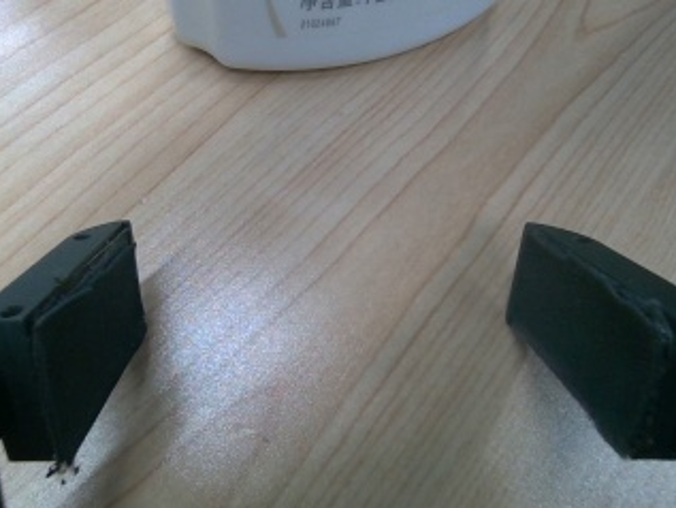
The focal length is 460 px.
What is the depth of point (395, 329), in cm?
10.1
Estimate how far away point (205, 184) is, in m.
0.116
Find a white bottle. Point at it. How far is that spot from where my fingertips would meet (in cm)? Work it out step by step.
Where the fingertips would meet: pixel (338, 282), depth ≈ 11.2 cm
White bottle: pixel (261, 35), depth ≈ 12.1 cm
Ahead = object depth − fingertip depth = 12.1 − 11.2 = 0.9 cm
Right of the fingertips ≈ -1.9 cm
Down from the fingertips ≈ -6.5 cm
Distance = √(ahead² + right² + down²) = √(0.9² + (-1.9)² + (-6.5)²) = 6.8 cm
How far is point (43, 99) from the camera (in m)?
0.127
